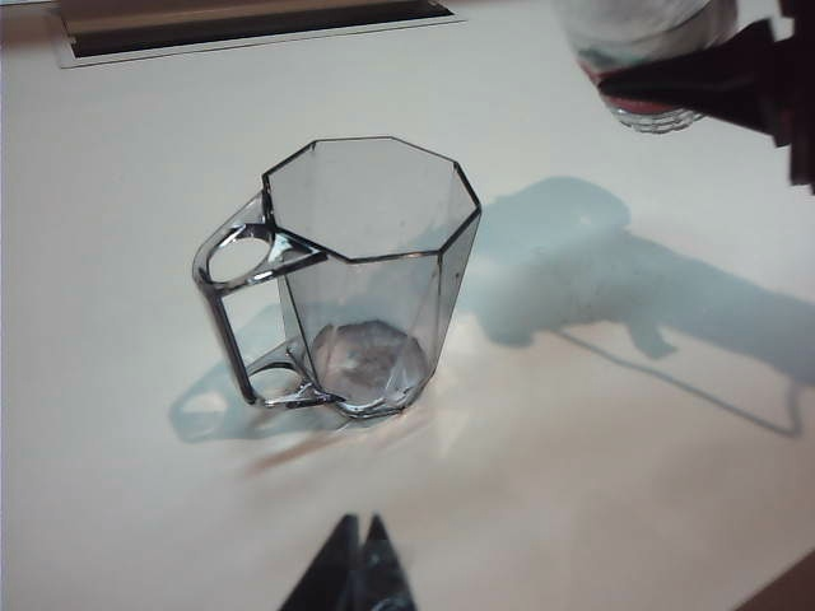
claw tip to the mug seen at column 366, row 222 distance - 17.9 centimetres
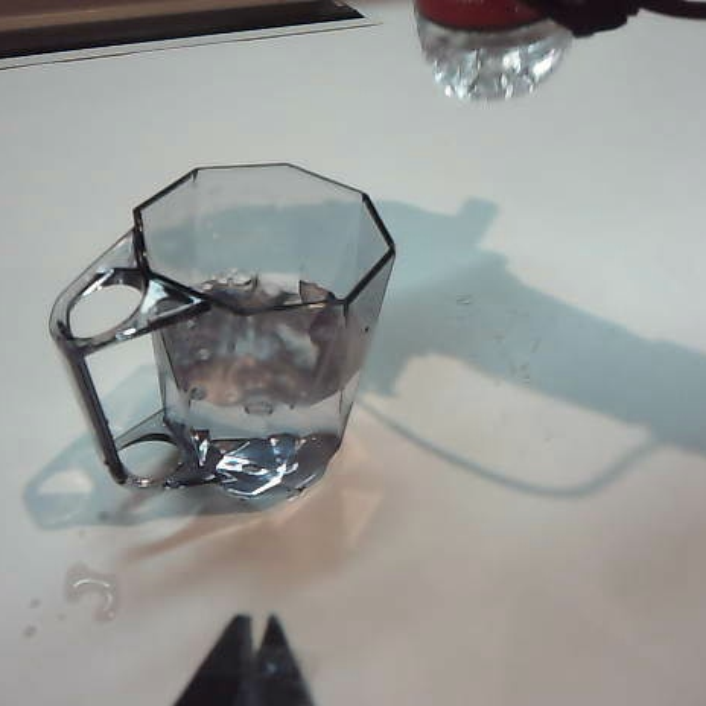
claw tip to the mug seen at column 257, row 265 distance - 18.0 centimetres
